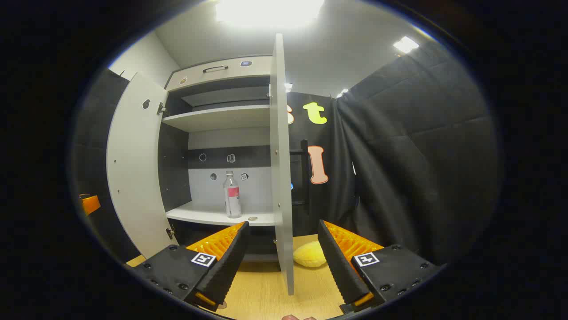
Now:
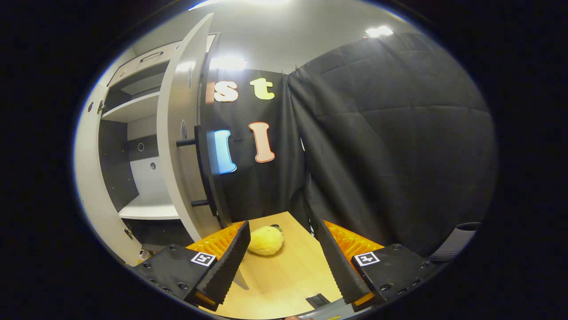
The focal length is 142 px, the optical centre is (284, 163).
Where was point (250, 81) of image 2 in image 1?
[303, 105]
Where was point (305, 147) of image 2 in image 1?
[356, 170]
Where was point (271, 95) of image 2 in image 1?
[324, 119]
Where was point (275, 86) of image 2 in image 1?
[326, 110]
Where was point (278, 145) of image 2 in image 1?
[331, 167]
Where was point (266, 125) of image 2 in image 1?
[321, 149]
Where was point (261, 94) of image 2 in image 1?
[314, 119]
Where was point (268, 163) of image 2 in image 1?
[322, 185]
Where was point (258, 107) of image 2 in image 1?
[313, 131]
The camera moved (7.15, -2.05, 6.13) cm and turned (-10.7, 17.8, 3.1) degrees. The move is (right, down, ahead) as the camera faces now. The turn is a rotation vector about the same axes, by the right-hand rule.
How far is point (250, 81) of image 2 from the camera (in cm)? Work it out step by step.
Match in image 1: (303, 105)
Lens distortion: too large to triangulate
Depth ≈ 96.4 cm
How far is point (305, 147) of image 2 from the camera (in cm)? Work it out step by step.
Match in image 1: (356, 170)
Lens distortion: too large to triangulate
Depth ≈ 104.7 cm
